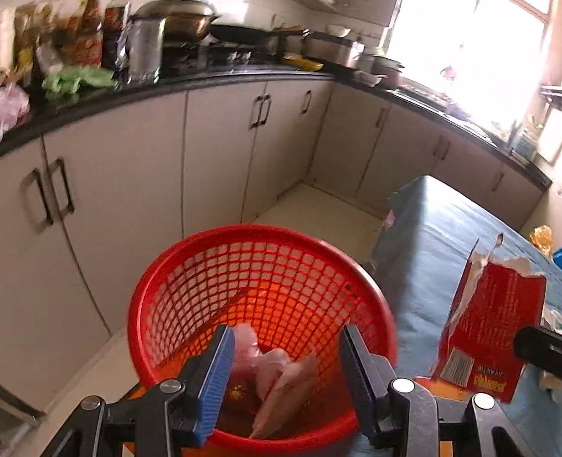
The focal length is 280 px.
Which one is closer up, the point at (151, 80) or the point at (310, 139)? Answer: The point at (151, 80).
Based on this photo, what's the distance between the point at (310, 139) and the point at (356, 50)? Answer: ~0.658 m.
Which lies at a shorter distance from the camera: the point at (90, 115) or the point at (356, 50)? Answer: The point at (90, 115).
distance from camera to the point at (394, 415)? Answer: ~0.062 m.
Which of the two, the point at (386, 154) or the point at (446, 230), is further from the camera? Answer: The point at (386, 154).
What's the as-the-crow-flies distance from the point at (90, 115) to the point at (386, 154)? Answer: ~1.537 m.
